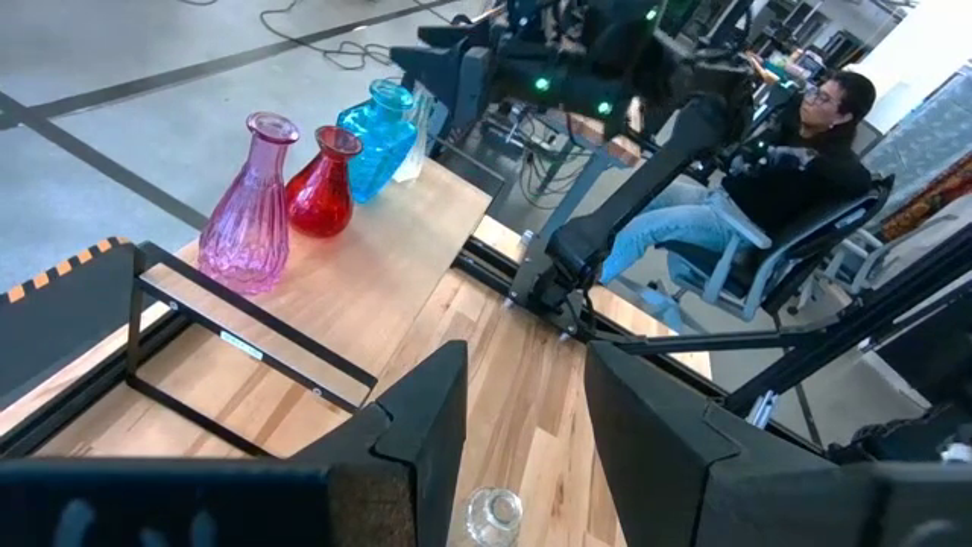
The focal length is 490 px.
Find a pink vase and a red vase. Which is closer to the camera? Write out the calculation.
Pink vase: at (245, 249), depth ≈ 39.0 cm
Red vase: at (319, 187), depth ≈ 46.7 cm
Comparison: 39.0 < 46.7
Answer: pink vase
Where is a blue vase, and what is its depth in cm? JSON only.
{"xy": [372, 120], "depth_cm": 50.5}
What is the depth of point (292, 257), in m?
0.459
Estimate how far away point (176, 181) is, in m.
1.795
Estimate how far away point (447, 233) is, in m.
0.603
